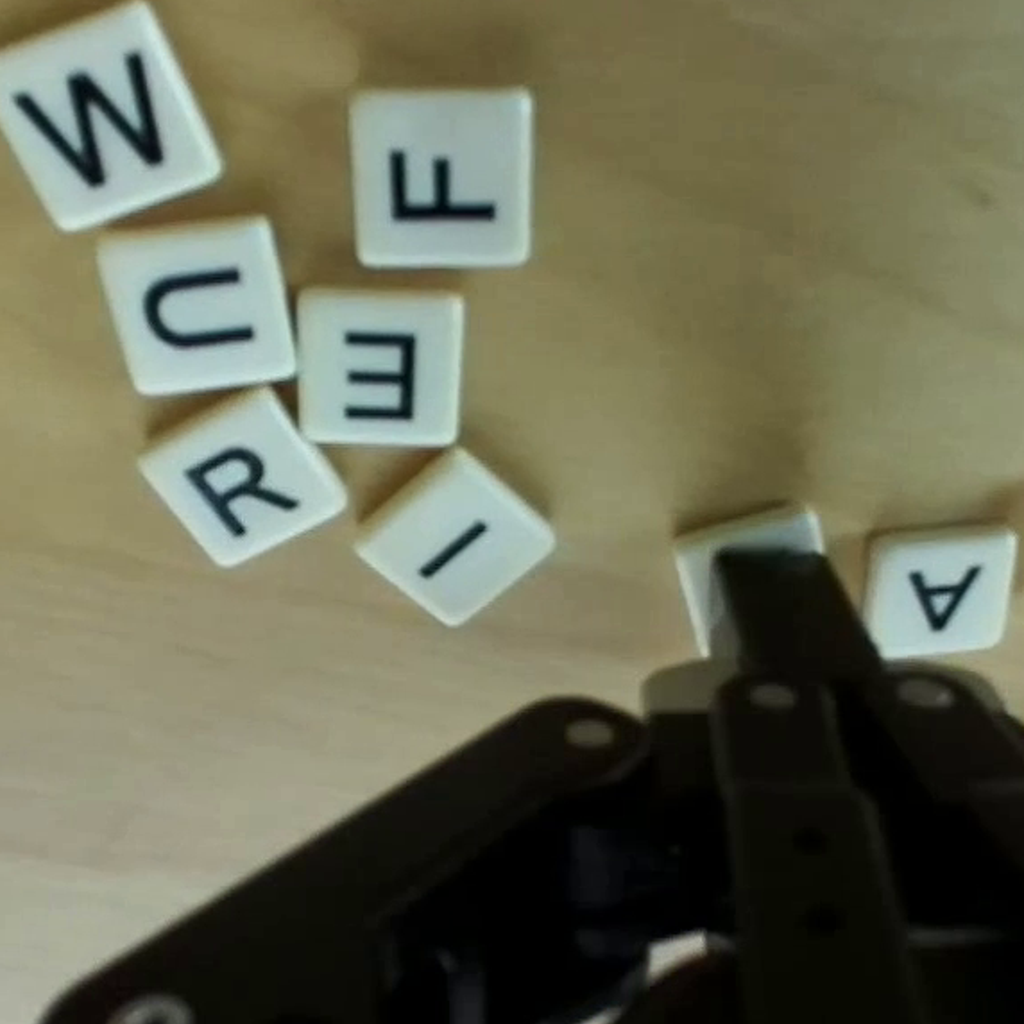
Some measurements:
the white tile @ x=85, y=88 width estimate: 1.9 centimetres.
